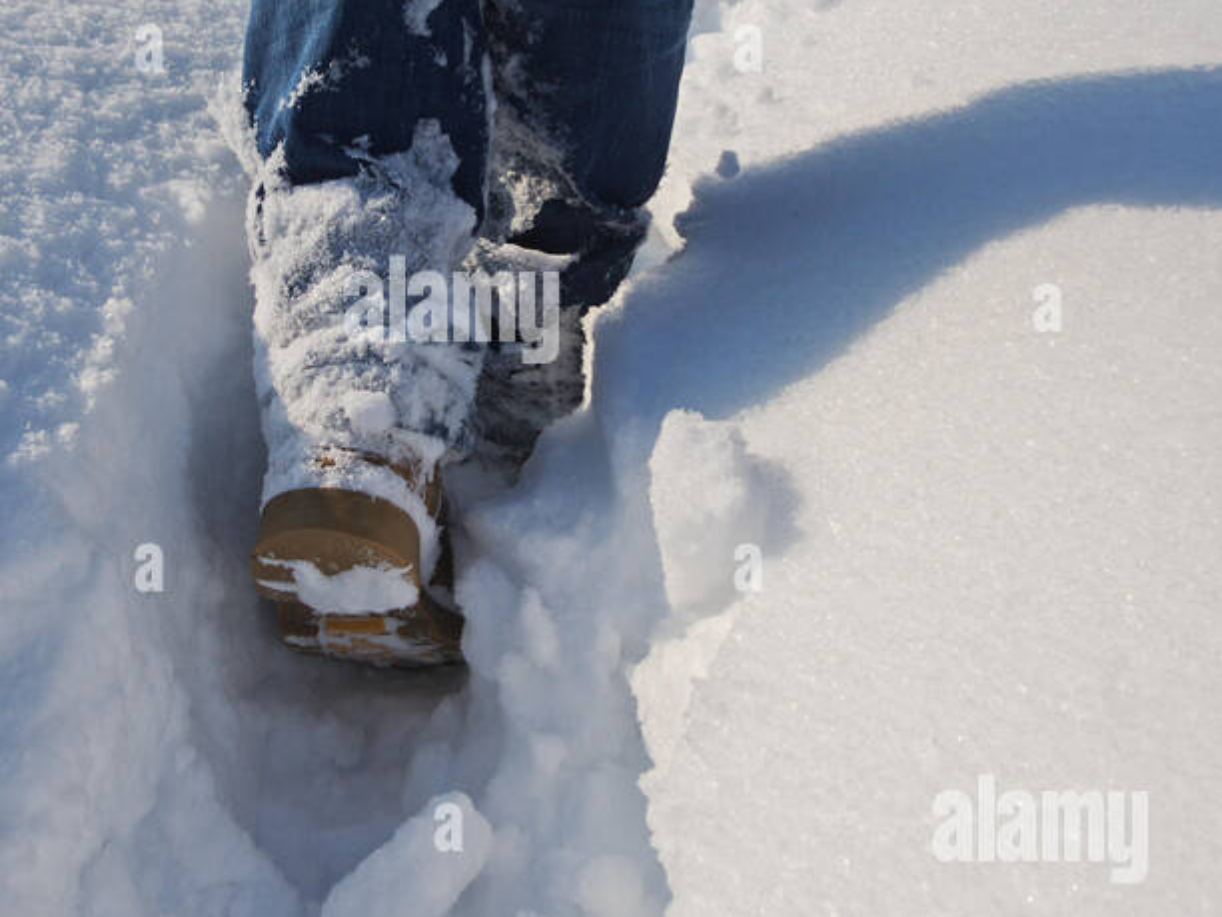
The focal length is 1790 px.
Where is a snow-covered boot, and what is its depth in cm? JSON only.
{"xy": [356, 404], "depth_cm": 97.3}
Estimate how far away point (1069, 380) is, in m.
0.961
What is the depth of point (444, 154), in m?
1.016
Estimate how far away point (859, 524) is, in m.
0.942
